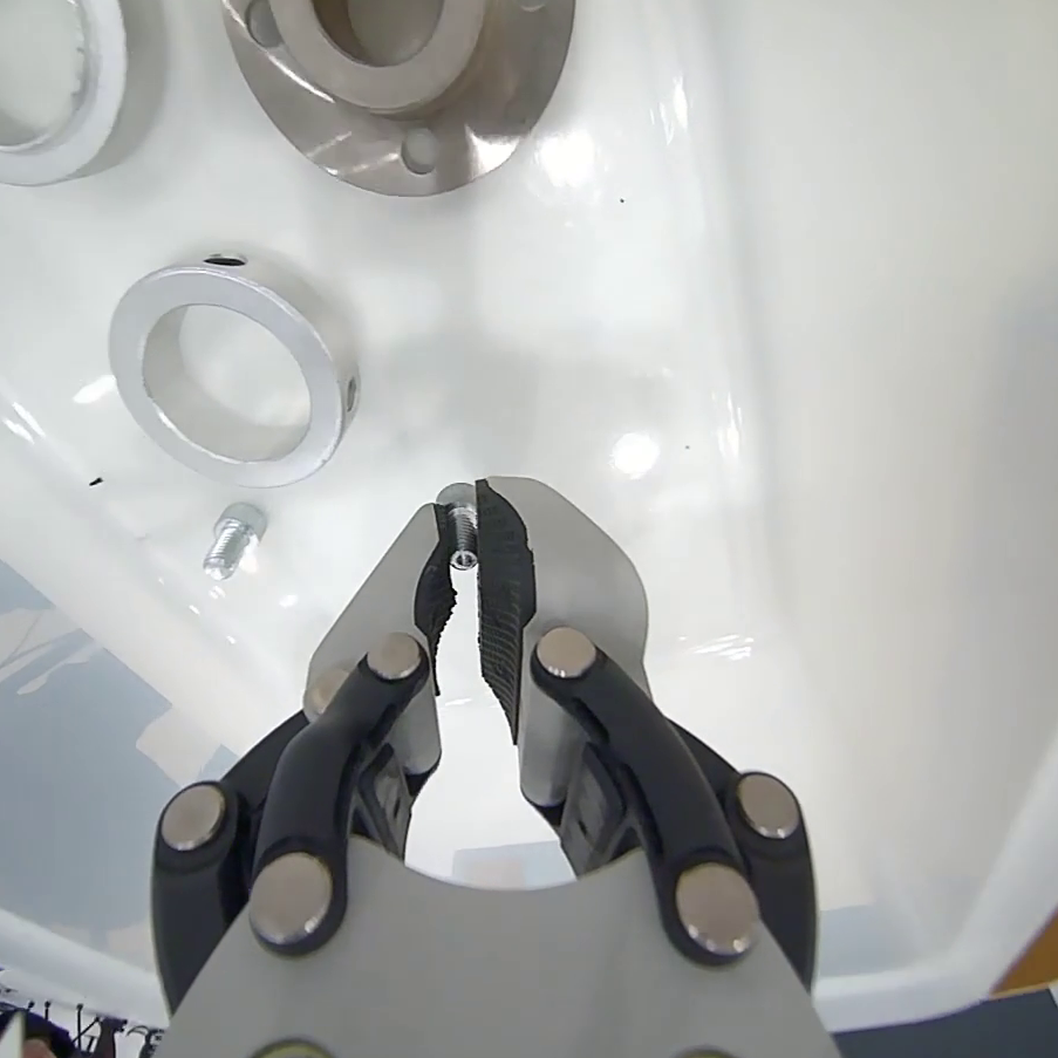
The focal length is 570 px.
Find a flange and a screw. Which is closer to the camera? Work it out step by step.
Flange: at (484, 94), depth ~ 9.0 cm
Screw: at (459, 531), depth ~ 12.3 cm
Compare the depths: 9.0 < 12.3
Answer: flange
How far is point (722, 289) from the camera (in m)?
0.117
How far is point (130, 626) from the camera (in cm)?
19.3
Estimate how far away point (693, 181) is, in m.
0.104
